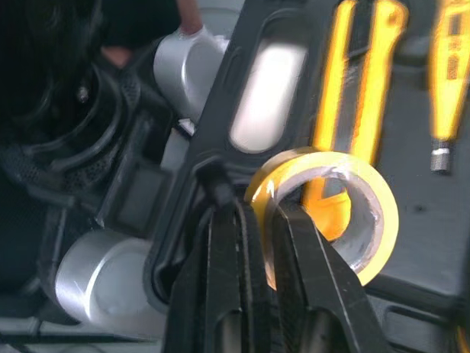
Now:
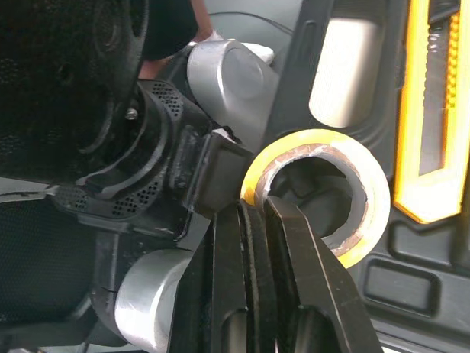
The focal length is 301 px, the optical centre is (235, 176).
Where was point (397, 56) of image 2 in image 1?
[315, 84]
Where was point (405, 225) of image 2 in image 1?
hidden
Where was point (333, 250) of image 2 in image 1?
on the gripper
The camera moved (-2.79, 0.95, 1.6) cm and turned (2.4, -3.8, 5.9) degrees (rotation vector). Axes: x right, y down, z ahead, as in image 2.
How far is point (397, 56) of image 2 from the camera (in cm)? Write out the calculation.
In image 1: (315, 84)
Lens distortion: small
Without the rotation = (315, 84) rotated by (-2.4, 3.8, -5.9) degrees = (326, 87)
Disparity in x = 326 − 397 = -71 px
Pixels from centre = 326 − 235 = 91 px
Depth = (focal length × move right − pixels from centre × move ahead) ÷ disparity = (301 × (-2.79) − 91 × 1.6) ÷ (-71) = (-839.79 − 145.6) ÷ (-71) = -985.39 ÷ (-71) = 13.9 cm
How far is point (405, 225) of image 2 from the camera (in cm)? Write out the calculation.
In image 1: hidden, so can't triangulate
Depth by eye ≈ 11.7 cm
